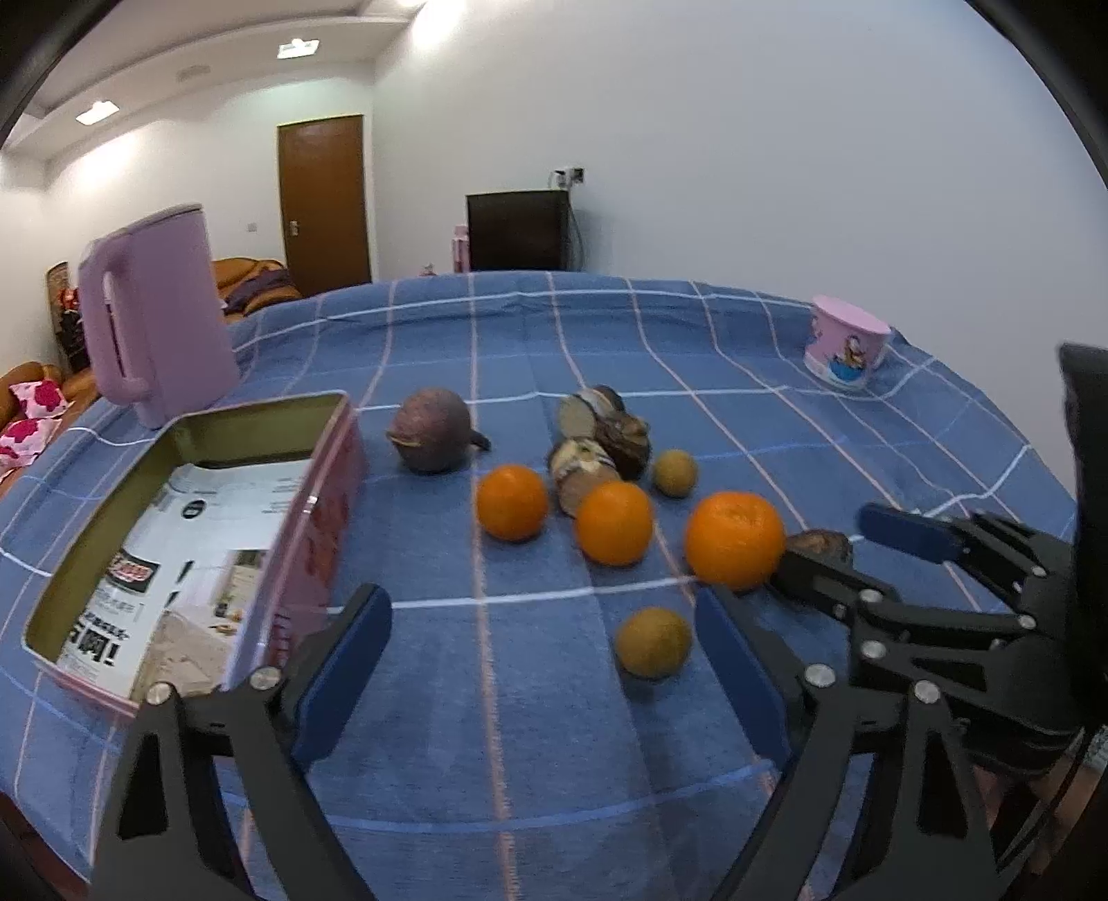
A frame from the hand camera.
1. Does a rightward nudge carry the pink tin near [848, 339] away from the centre or toward the centre of the image? Answer in JSON.
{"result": "away from the centre"}
2. If the two vertical halves of the frame changed places, would the pink tin near [848, 339] be found to the right of the centre line? Answer in JSON.
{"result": "no"}
